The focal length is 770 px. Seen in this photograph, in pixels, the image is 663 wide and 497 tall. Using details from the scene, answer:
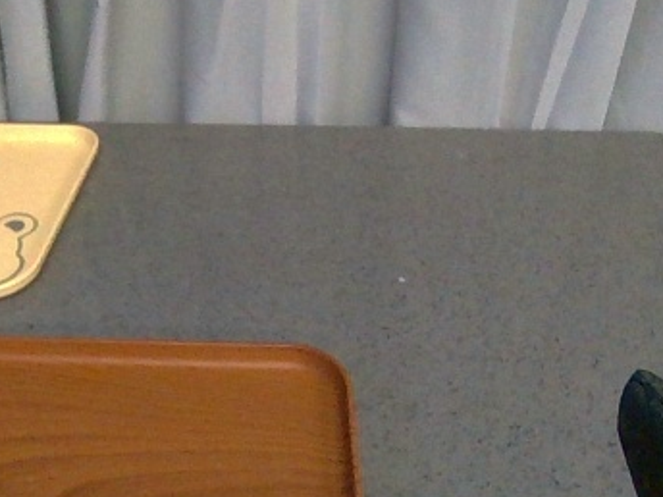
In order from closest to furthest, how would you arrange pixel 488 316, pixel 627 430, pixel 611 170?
1. pixel 627 430
2. pixel 488 316
3. pixel 611 170

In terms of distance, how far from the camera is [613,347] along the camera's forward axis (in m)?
0.484

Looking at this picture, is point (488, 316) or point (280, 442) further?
point (488, 316)

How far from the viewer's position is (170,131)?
2.258 feet

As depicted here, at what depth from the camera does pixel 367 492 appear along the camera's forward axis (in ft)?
1.255

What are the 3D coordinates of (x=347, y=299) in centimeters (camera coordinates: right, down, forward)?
(1.0, 3.3, 50.3)

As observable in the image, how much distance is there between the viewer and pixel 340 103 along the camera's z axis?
0.705 metres

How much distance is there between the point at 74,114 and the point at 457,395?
45.6 centimetres

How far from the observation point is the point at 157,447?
0.391 metres

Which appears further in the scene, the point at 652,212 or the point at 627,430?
the point at 652,212

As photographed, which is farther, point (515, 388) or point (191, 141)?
point (191, 141)

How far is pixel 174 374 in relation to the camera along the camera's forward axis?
0.435 m

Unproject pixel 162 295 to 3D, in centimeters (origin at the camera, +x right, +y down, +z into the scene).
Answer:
(-11.0, 3.1, 49.4)

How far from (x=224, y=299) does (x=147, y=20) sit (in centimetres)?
29.4

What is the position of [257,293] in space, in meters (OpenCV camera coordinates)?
(-0.049, 0.029, 0.502)

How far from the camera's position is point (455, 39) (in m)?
0.640

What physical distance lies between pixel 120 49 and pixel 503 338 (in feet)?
1.354

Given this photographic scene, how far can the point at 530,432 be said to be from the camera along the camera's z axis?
0.424m

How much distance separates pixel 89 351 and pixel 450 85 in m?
0.389

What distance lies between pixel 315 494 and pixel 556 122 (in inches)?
17.63

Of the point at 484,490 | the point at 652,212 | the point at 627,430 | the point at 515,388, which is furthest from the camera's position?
the point at 652,212

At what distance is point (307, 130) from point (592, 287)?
290 mm

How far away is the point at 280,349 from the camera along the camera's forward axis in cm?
44.5
